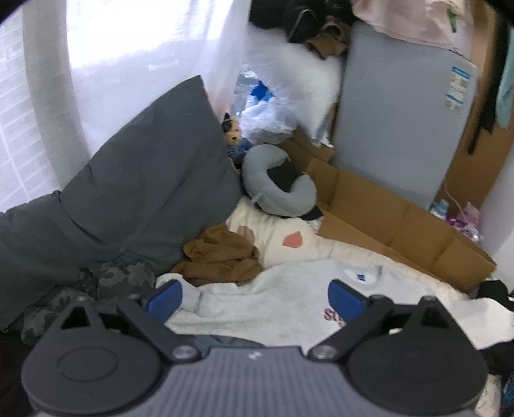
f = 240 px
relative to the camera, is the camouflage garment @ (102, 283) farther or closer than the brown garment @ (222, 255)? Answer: closer
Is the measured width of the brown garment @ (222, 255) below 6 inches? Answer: no
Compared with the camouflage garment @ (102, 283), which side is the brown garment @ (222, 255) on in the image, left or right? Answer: right
